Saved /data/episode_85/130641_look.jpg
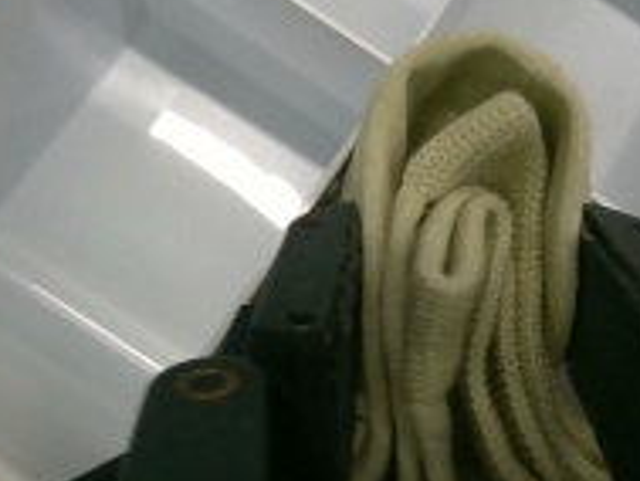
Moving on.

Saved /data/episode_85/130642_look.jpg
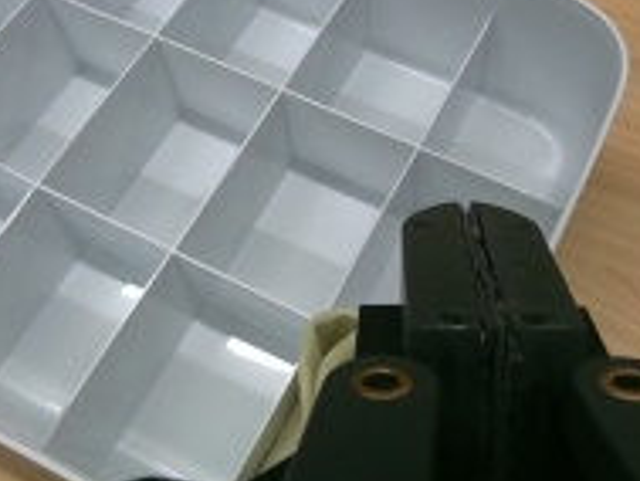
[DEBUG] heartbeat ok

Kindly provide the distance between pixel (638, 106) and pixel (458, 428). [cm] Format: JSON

{"result_cm": 31.6}

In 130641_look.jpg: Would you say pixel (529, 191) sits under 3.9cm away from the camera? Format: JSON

{"result": false}

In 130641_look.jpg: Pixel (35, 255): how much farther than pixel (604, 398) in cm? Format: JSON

{"result_cm": 8.8}

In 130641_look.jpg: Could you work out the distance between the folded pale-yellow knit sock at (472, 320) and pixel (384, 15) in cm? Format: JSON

{"result_cm": 11.6}

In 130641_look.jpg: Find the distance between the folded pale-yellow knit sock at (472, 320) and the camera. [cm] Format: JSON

{"result_cm": 8.8}

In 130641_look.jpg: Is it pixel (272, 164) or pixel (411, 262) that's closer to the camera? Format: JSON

{"result": "pixel (411, 262)"}

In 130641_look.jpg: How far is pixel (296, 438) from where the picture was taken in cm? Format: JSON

{"result_cm": 7.3}

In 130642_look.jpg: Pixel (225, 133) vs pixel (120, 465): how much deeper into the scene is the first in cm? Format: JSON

{"result_cm": 5.9}

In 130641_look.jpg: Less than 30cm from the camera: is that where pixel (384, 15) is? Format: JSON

{"result": true}

